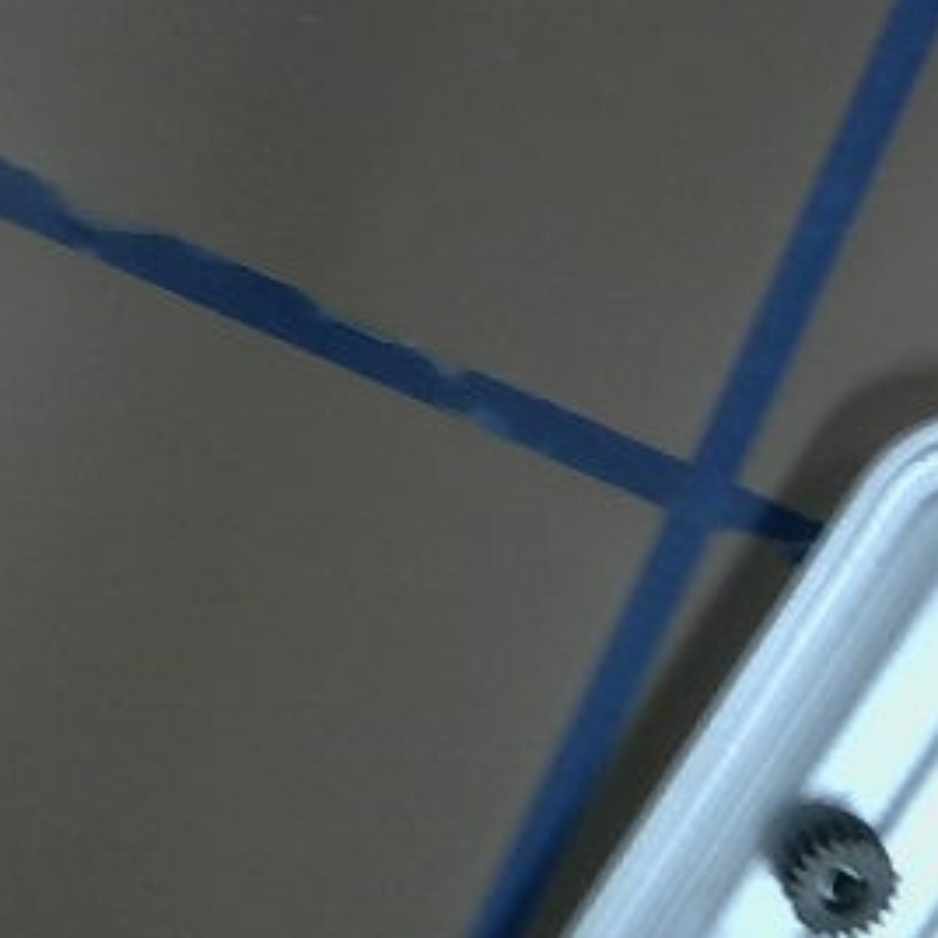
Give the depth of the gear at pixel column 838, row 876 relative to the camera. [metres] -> 0.318 m from the camera.
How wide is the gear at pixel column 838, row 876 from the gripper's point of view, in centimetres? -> 2.4 cm or so.
